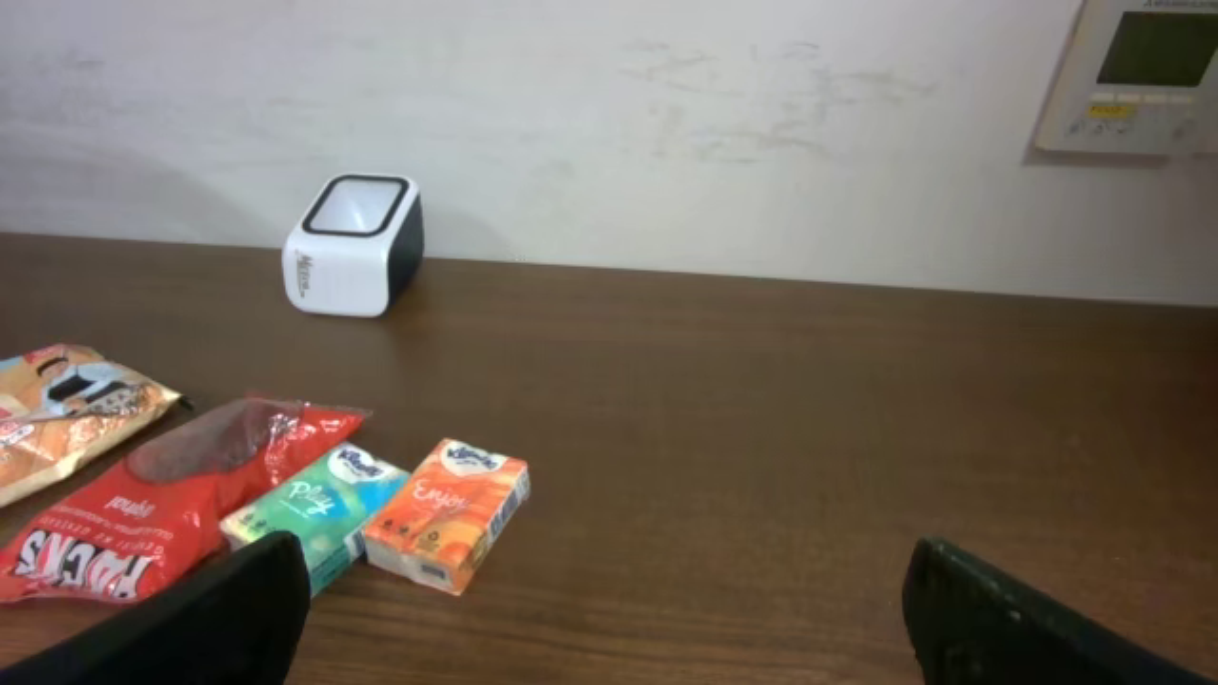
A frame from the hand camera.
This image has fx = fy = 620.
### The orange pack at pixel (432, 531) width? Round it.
2 in wide.

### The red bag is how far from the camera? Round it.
That's 11 in.

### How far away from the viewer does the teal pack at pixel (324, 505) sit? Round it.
11 in.

